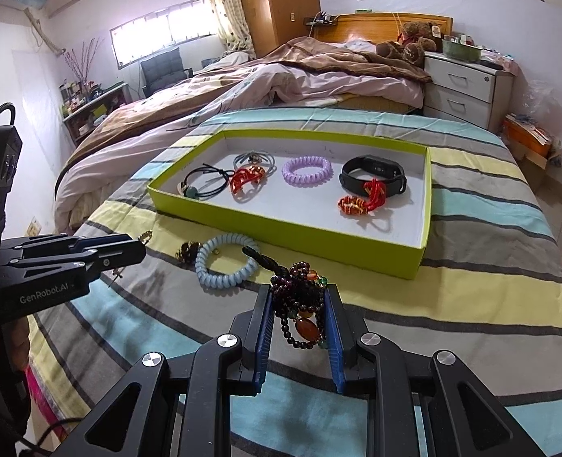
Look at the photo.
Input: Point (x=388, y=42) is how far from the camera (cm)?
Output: 102.7 centimetres.
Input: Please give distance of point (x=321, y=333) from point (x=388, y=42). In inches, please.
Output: 60.8 inches.
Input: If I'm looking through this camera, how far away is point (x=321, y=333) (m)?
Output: 0.107 metres.
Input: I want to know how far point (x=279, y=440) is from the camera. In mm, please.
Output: 98 millimetres.
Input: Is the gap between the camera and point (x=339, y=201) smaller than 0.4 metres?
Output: Yes.
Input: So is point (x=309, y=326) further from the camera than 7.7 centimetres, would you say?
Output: Yes.
